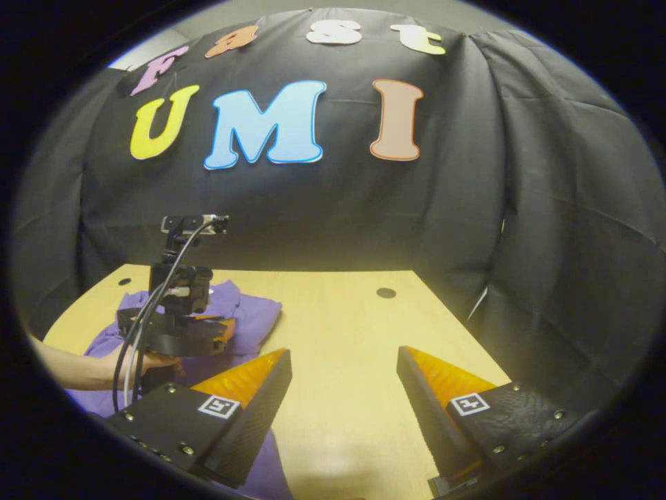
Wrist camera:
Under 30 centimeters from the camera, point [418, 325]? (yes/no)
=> no
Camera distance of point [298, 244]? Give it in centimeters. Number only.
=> 64.0
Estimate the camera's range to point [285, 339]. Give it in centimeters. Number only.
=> 37.3
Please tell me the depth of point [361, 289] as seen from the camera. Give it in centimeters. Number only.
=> 57.6
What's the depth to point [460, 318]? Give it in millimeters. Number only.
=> 678
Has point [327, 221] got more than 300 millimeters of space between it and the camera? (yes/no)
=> yes
